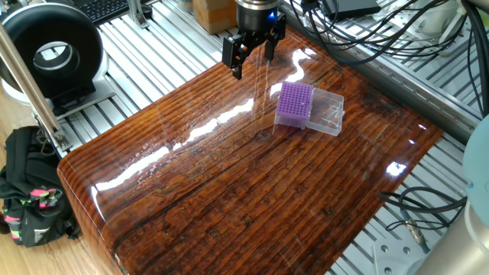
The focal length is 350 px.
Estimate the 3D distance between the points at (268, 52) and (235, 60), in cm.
10.4
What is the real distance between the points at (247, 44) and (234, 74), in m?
0.068
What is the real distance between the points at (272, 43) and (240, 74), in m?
0.092
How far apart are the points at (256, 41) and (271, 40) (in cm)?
4.8
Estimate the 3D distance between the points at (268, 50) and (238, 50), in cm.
9.4
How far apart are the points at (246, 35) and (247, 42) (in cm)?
1.8
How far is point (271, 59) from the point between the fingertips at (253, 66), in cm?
4.4
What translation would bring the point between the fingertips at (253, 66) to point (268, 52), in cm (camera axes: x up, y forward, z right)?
3.2, 0.5, 3.2
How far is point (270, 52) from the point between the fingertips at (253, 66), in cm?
4.7
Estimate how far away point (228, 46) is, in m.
0.646
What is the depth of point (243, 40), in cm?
65.0
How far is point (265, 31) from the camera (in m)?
0.668
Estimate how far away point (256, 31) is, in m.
0.658
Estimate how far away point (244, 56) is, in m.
0.677
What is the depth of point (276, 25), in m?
0.711
